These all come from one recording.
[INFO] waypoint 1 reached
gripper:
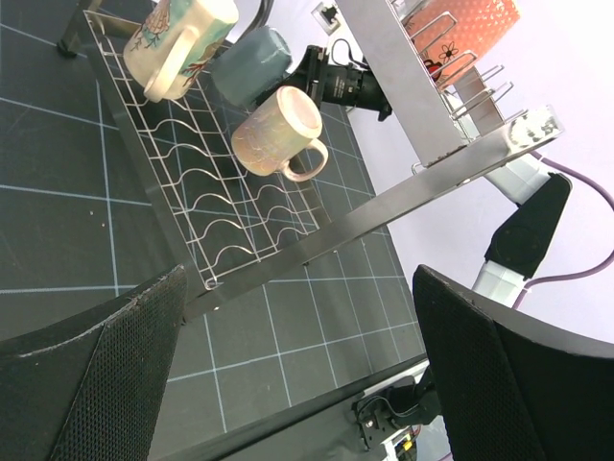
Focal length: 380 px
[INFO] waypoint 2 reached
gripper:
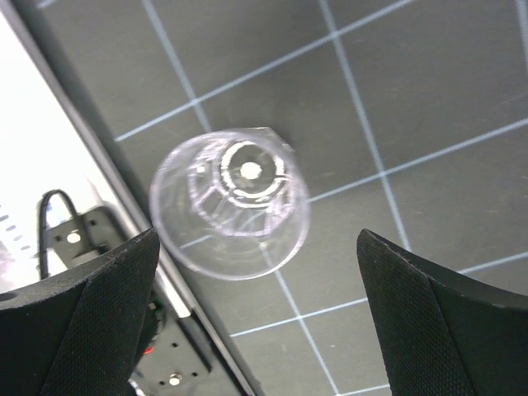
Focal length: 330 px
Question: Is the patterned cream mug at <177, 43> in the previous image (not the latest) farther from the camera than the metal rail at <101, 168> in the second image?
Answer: yes

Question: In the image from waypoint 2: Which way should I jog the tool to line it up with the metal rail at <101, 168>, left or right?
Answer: left

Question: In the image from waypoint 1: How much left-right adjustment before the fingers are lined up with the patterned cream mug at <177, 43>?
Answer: 0.144 m left

